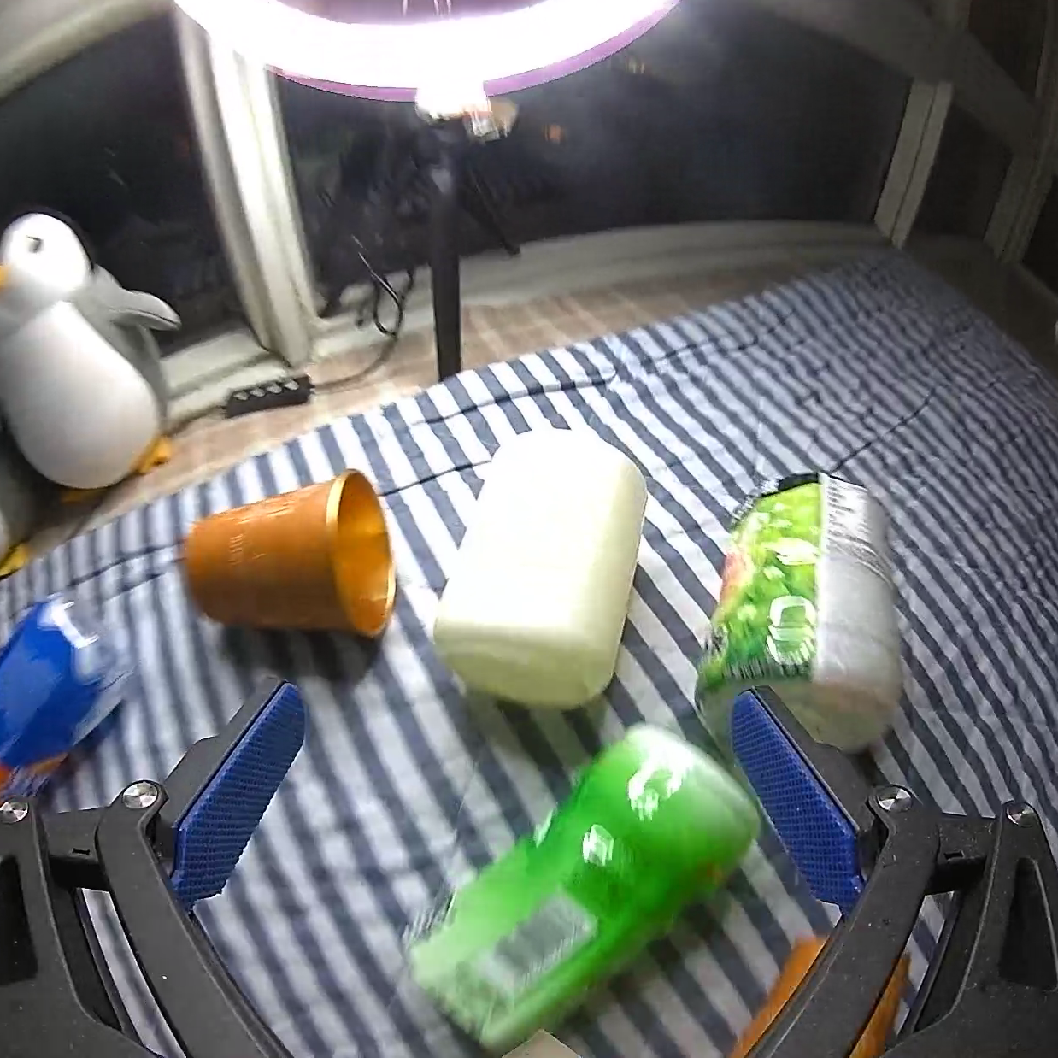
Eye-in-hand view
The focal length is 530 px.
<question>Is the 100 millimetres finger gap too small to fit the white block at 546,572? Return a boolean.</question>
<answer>false</answer>
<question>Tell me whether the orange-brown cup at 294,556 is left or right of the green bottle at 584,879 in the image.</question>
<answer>left</answer>
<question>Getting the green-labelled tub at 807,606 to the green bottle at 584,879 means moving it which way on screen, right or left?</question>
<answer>left</answer>
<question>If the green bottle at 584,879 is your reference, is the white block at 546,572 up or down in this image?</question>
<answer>up</answer>
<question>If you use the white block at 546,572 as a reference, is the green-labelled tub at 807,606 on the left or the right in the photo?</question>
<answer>right</answer>
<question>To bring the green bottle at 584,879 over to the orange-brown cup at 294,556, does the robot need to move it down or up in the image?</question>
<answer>up</answer>
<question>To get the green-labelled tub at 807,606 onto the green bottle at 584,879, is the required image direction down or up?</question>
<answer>down</answer>
